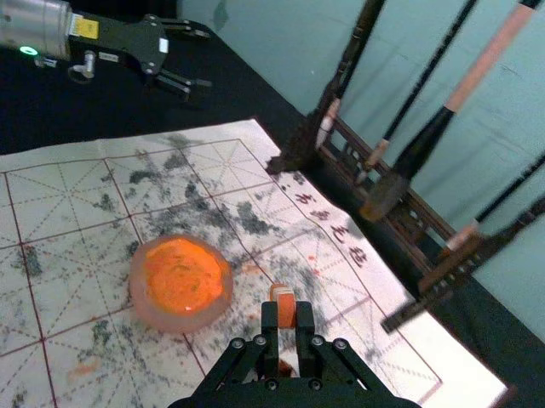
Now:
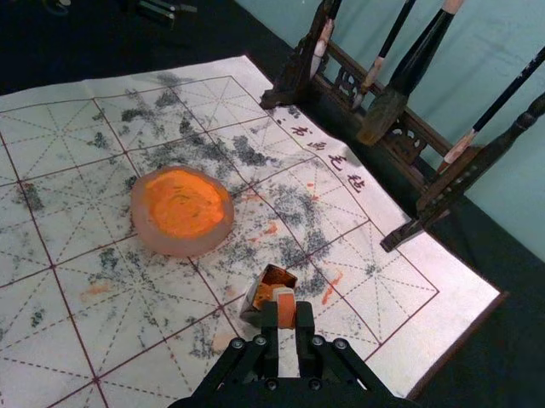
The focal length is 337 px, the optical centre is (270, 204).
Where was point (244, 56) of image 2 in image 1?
[253, 120]
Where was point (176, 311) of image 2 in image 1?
[166, 396]
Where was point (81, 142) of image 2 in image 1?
[87, 203]
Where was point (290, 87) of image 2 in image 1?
[296, 154]
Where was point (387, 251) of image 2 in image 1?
[388, 332]
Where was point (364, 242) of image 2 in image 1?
[364, 322]
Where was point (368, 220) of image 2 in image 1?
[369, 297]
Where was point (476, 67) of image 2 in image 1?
[477, 150]
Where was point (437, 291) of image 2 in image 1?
[439, 380]
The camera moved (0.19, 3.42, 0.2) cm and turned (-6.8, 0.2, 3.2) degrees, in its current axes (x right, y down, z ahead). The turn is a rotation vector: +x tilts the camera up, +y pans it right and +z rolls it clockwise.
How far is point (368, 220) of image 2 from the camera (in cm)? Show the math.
In image 1: (369, 297)
Lens distortion: small
Without the rotation = (369, 297) rotated by (6.8, -0.2, -3.2) degrees = (369, 250)
Disparity in y = 250 - 220 = 30 px
Pixels from centre = 250 - 204 = 46 px
Depth = (focal length * move down - pixels from centre * move ahead) / disparity = (337 * 3.42 - 46 * 0.2) / 30 = (1152.54 - 9.2) / 30 = 1143.34 / 30 = 38.1 cm
